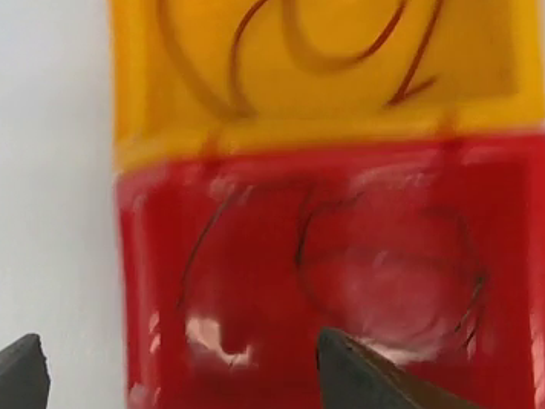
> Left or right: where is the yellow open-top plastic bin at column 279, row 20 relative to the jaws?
Right
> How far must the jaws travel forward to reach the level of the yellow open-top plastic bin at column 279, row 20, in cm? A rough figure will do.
21 centimetres
